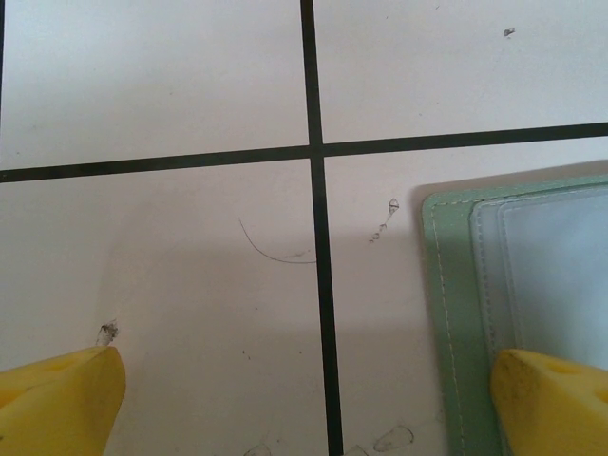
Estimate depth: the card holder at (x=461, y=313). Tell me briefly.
The card holder at (x=461, y=313) has a depth from the camera of 99 mm.
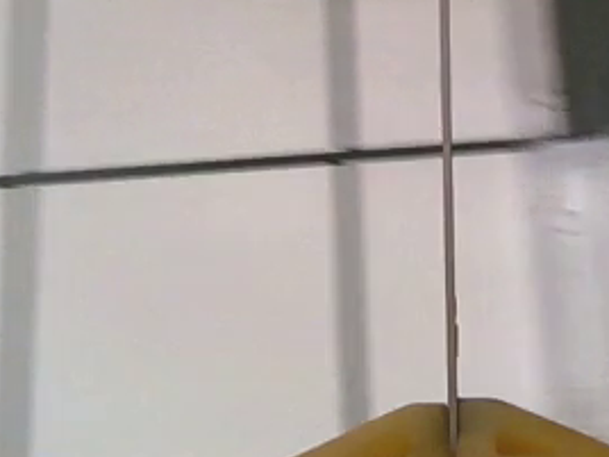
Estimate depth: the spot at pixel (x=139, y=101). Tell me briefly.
The spot at pixel (x=139, y=101) has a depth from the camera of 281 mm.
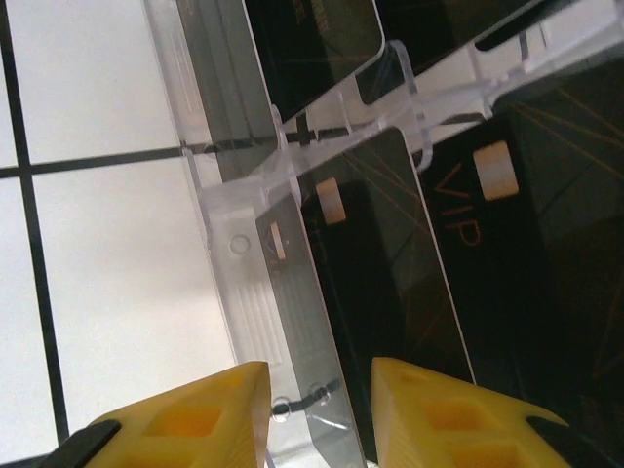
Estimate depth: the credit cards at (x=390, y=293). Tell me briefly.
The credit cards at (x=390, y=293) has a depth from the camera of 89 mm.
